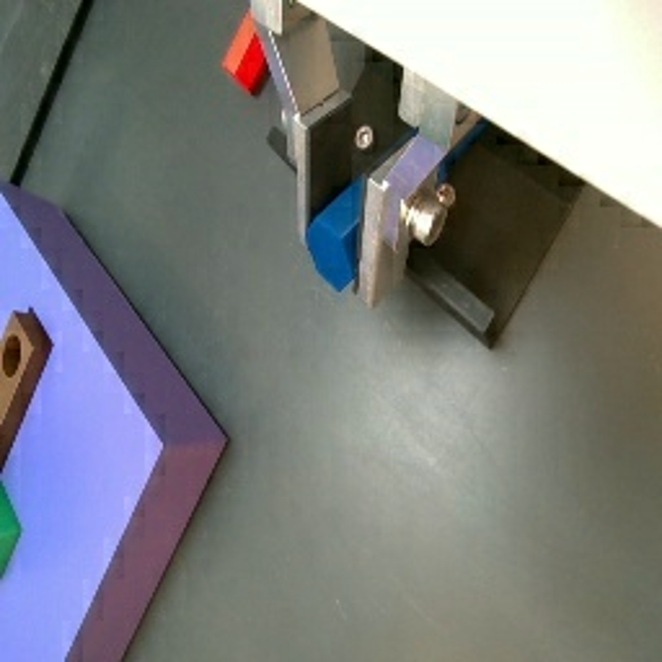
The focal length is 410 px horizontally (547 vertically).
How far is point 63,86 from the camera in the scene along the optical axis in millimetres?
357

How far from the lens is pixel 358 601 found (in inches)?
7.99

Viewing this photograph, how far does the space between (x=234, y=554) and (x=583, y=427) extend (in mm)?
188

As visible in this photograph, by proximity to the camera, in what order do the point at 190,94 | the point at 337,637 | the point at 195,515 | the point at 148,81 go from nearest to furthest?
1. the point at 337,637
2. the point at 195,515
3. the point at 190,94
4. the point at 148,81

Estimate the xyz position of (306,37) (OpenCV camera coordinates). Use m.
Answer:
(-0.005, -0.068, 0.123)

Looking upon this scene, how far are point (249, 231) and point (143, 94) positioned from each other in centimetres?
14.1

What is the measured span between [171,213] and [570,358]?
25.1cm

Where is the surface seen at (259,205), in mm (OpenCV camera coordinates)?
(-39, -60, 252)

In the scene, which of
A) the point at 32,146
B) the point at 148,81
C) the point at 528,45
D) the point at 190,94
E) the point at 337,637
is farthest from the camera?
the point at 32,146

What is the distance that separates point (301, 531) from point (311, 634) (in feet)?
0.130

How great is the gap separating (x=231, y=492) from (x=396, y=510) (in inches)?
3.95

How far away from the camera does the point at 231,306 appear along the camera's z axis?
25.4 cm

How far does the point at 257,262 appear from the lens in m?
0.249

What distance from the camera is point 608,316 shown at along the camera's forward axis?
0.170m

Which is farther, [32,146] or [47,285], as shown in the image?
[32,146]

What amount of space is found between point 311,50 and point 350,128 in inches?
0.96

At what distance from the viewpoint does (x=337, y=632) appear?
0.675 ft

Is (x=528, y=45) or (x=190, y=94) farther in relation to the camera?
(x=190, y=94)

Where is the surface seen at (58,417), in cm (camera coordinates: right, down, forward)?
(-15.3, 3.6, 23.2)

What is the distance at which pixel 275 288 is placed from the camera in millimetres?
242

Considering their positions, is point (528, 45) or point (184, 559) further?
point (184, 559)

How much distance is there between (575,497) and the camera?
0.553ft

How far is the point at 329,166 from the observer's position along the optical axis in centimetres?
14.2
